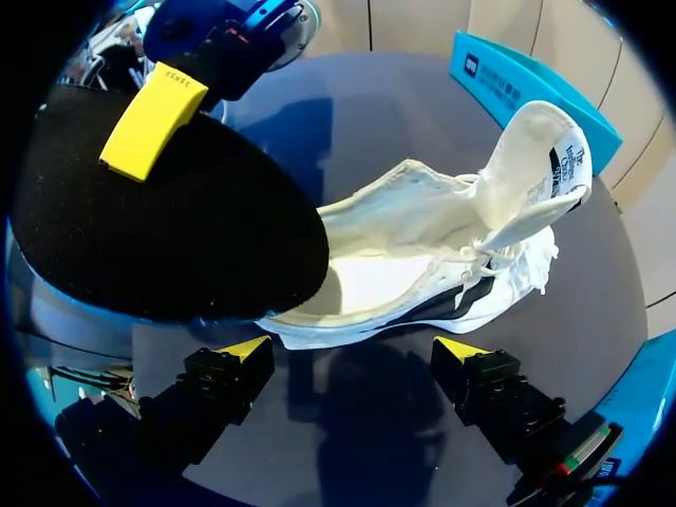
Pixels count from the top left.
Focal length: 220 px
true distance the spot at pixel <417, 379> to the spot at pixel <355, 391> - 5.5 centimeters
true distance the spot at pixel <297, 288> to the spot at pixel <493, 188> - 12.0 centimeters
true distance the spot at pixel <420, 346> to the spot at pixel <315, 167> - 24.1 centimeters
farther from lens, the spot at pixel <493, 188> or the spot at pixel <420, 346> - the spot at pixel <420, 346>
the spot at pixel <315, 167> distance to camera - 26.7 centimeters
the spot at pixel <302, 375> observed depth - 17.6 centimeters
